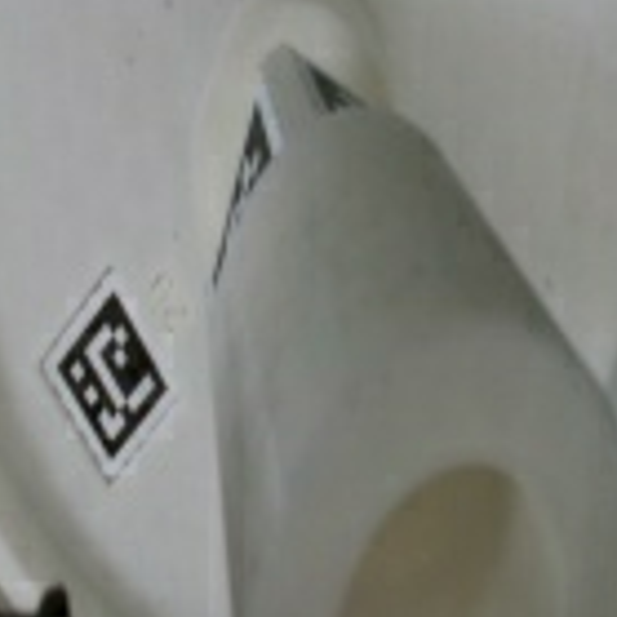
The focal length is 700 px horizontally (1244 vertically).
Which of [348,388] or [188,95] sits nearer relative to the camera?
[348,388]

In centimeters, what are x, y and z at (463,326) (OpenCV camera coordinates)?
(1.5, 0.1, 6.8)

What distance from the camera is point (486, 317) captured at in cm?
6.8

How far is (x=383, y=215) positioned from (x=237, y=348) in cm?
2.2

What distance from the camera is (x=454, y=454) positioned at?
0.070 m

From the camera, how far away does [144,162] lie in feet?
0.549

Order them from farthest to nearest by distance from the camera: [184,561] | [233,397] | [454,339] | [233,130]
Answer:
[184,561] > [233,130] > [233,397] > [454,339]

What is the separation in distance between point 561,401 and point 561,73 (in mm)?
105

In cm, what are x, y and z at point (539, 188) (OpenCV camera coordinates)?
(5.6, -1.7, 17.0)

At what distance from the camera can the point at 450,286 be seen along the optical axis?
0.234 ft

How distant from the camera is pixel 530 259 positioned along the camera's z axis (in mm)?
175

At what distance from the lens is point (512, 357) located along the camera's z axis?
0.069 metres

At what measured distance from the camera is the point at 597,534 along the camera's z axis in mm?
75

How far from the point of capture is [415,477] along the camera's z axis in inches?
2.73

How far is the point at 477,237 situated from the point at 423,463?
2.0 centimetres

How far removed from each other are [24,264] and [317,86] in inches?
3.72

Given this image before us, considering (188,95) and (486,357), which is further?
(188,95)
